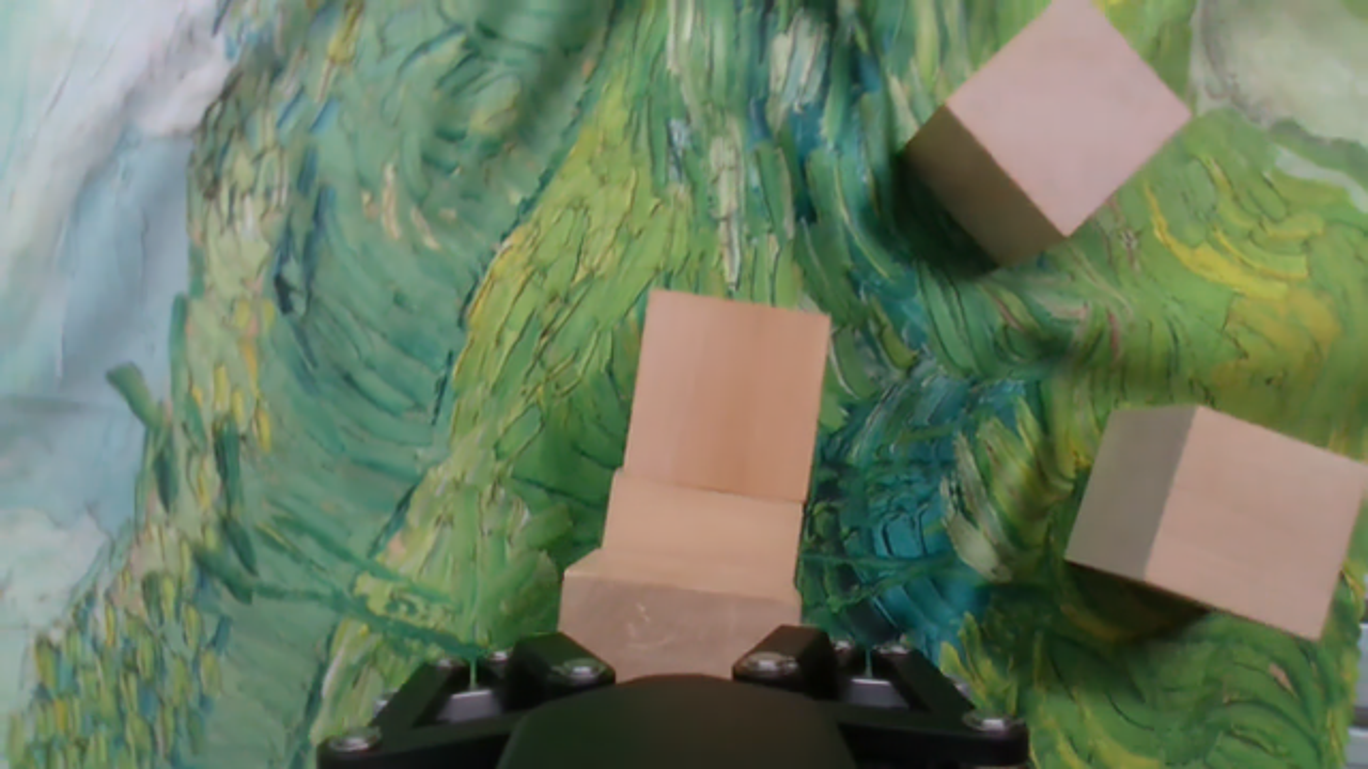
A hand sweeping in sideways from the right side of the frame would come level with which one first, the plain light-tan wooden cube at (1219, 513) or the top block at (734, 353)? the plain light-tan wooden cube
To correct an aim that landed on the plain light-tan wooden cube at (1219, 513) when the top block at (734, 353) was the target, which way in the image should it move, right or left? left
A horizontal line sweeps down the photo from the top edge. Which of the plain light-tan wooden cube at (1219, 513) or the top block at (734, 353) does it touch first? the top block
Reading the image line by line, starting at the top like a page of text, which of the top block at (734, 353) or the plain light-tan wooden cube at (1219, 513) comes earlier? the top block
